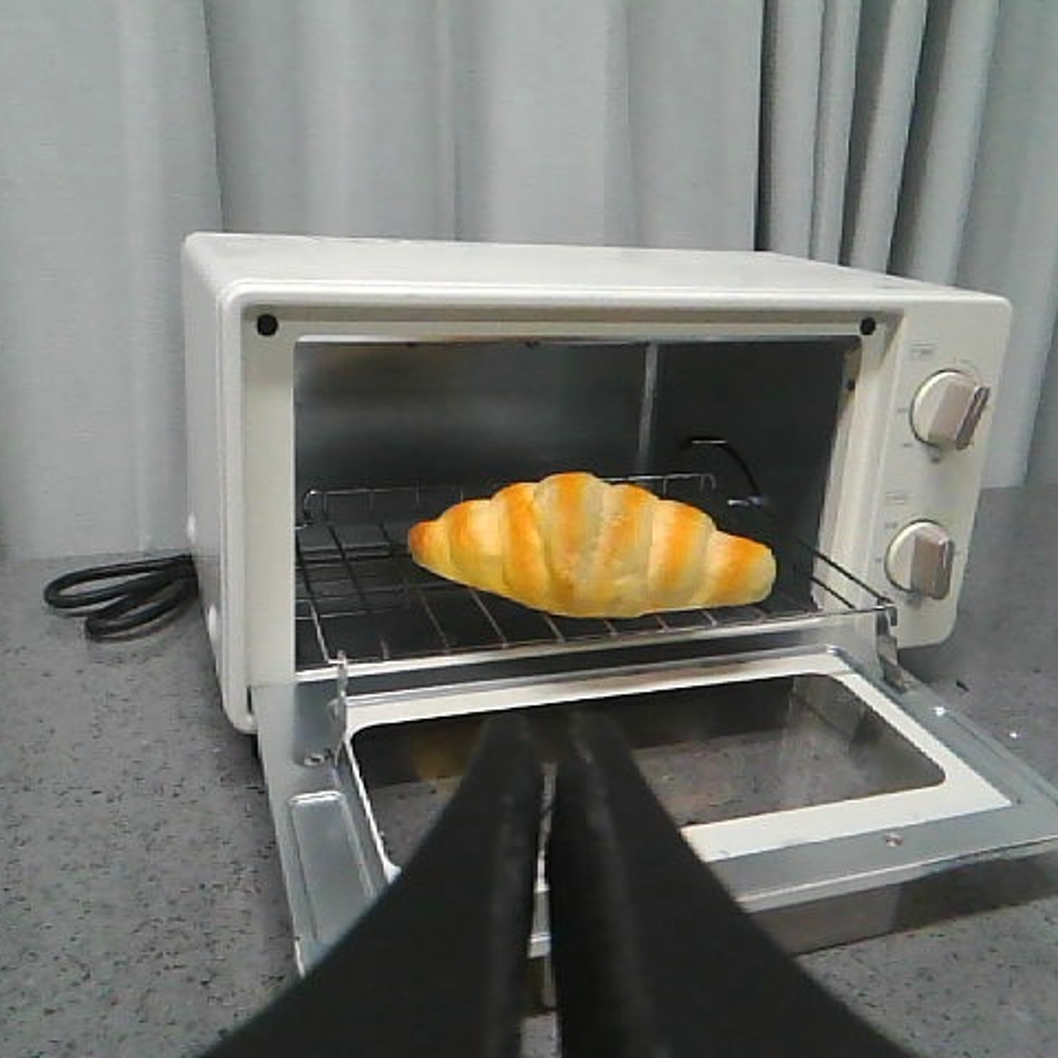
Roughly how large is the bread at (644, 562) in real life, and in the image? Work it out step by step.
True span: about 14.2 cm
Opposite edges: (447, 511), (765, 594)
Apparent span = sqrt((765 - 447)^2 + (594 - 511)^2) = 329 px
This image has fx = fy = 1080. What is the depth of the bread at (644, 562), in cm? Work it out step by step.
Depth = focal length * true span / apparent span = 1080 * 14.2 / 329 = 46.6 cm
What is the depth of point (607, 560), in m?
0.44
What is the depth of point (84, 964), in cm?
35.4
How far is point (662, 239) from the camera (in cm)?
80.8
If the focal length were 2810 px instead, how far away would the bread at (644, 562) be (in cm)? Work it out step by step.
Depth = focal length * true span / apparent span = 2810 * 14.2 / 329 = 121.3 cm
